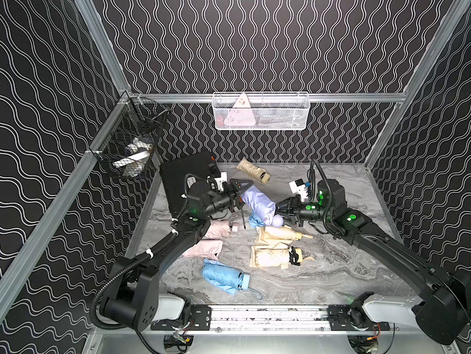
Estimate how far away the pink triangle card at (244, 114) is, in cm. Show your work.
Actual size ≈ 12.1 cm
Edge pixels: (232, 107), (255, 122)
Size in the image = √((255 - 232)² + (122 - 107)²) = 27 px
Focal length ≈ 220 px
Depth = focal length × actual size / size in the image = 220 × 12.1 / 27 = 98.6 cm
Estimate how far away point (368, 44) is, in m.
0.82
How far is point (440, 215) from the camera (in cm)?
76.4
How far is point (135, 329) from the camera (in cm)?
41.6
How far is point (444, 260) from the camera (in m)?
0.76
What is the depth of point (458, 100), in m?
0.72
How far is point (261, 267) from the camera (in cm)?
86.9
